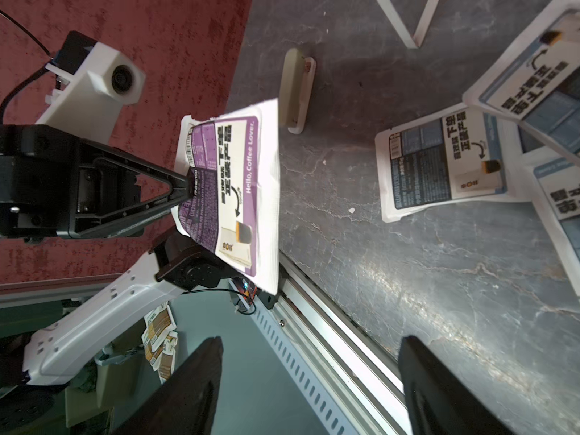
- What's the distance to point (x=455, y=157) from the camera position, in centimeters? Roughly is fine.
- 22 centimeters
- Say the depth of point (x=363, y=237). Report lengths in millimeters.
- 295 millimeters
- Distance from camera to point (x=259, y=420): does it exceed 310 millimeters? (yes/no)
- yes
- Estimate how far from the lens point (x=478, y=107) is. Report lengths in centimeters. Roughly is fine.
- 21 centimeters
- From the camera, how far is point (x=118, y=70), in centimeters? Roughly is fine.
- 20 centimeters
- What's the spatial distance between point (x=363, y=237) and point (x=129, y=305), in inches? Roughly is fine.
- 12 inches
